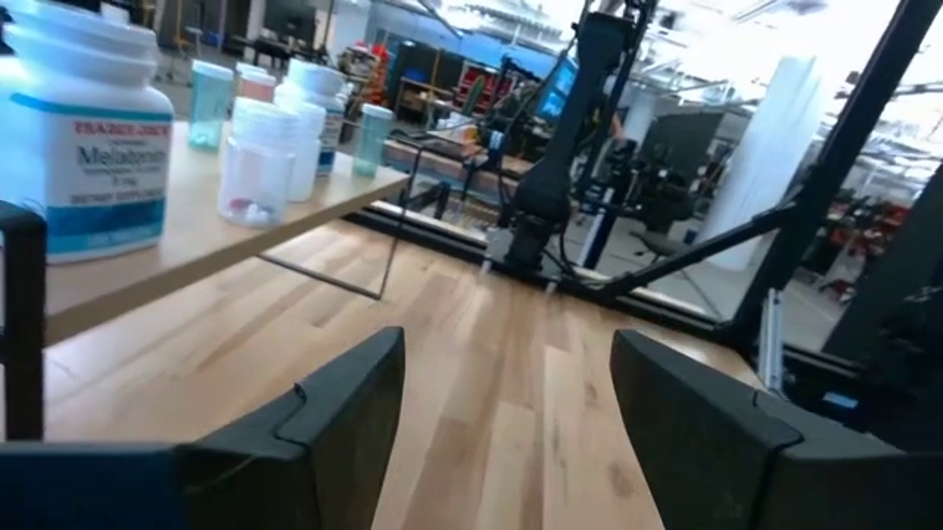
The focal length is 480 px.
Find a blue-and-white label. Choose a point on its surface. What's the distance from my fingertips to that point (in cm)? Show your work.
Where the fingertips would meet: at (518, 352), depth ~ 11.0 cm
Blue-and-white label: at (93, 181), depth ~ 16.2 cm
Forward = object depth - fingertip depth = 16.2 - 11.0 = 5.2 cm
Right of the fingertips ~ -14.1 cm
Down from the fingertips ~ -4.9 cm
Distance = sqrt(forward**2 + right**2 + down**2) = sqrt(5.2**2 + (-14.1)**2 + (-4.9)**2) = 15.8 cm
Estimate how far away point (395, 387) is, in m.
0.094
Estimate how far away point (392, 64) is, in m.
3.663
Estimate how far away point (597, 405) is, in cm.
47.5
